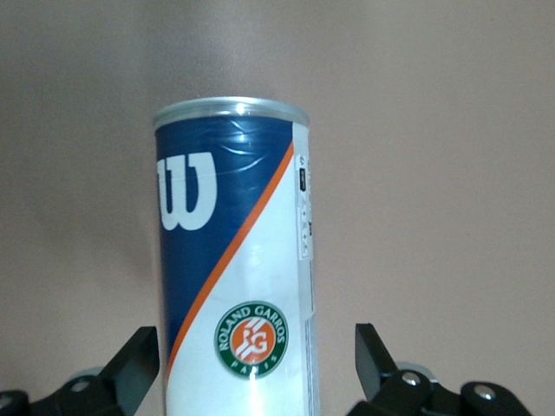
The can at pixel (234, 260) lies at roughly 11.8 centimetres from the camera.
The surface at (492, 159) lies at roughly 24.6 centimetres from the camera.
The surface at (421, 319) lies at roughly 23.1 centimetres from the camera.
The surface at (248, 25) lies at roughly 20.8 centimetres from the camera.
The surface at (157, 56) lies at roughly 19.5 centimetres from the camera.
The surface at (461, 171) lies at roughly 24.0 centimetres from the camera.
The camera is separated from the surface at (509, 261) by 24.8 centimetres.
